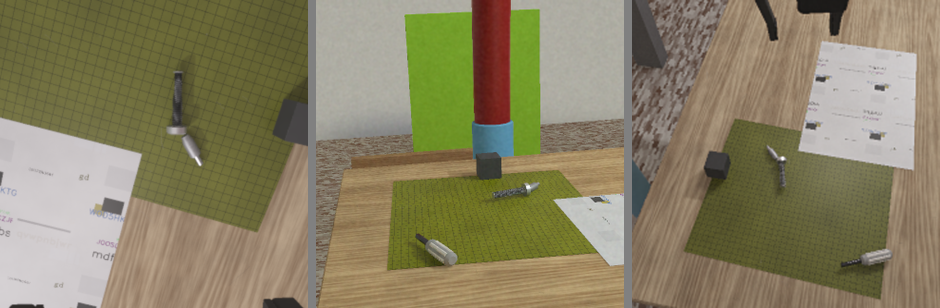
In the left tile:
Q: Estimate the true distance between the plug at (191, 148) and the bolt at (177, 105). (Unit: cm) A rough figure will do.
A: 4 centimeters
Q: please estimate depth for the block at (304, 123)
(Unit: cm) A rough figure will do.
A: 36 centimeters
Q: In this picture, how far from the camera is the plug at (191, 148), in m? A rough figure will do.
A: 0.38 meters
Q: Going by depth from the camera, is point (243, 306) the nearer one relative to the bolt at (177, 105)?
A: no
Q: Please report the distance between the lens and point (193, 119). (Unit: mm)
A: 386 millimeters
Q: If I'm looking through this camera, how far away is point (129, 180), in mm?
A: 396 millimeters
